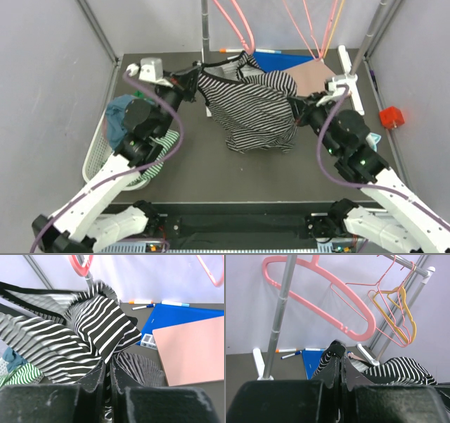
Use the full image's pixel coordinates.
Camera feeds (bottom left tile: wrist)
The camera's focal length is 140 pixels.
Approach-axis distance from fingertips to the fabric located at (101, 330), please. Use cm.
2.0
